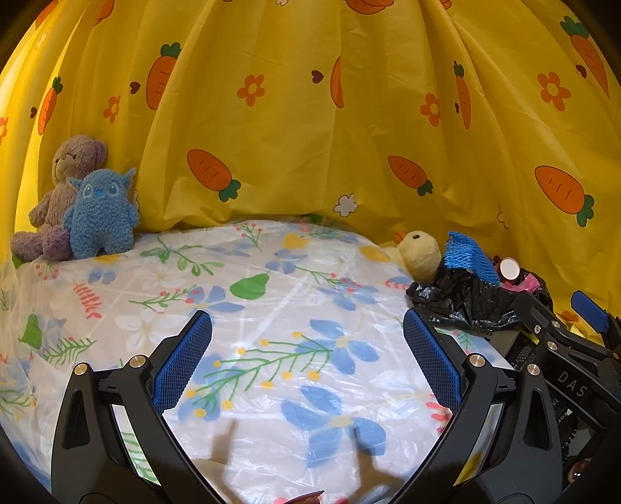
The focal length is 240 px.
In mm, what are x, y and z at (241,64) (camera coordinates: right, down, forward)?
(-161, -450, 436)

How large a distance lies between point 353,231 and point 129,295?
56.9cm

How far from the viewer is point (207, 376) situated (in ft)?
0.674

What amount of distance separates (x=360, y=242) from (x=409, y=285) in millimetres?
181

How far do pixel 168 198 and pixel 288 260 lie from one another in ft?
1.025

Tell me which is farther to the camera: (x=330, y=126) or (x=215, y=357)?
(x=330, y=126)

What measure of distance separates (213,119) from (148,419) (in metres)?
0.602

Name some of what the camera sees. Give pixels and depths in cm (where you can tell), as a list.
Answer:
- blue plush monster [101, 213]
- yellow plush duck [418, 252]: 56.4 cm
- floral plastic tablecloth [271, 310]: 33.3 cm
- yellow carrot curtain [310, 115]: 45.6 cm
- purple bear [66, 185]

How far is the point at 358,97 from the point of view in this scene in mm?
540

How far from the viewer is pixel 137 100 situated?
1.193 feet

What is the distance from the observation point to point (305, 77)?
41.1 cm

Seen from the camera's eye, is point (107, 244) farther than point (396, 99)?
No

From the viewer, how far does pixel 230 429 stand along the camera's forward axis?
0.507 feet

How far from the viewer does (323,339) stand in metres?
0.289

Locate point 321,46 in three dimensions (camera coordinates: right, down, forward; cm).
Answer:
(3.2, -43.9, 37.8)

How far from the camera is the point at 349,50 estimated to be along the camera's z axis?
46.5 centimetres

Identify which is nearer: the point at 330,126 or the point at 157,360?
the point at 157,360

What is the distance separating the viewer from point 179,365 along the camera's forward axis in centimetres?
7.3
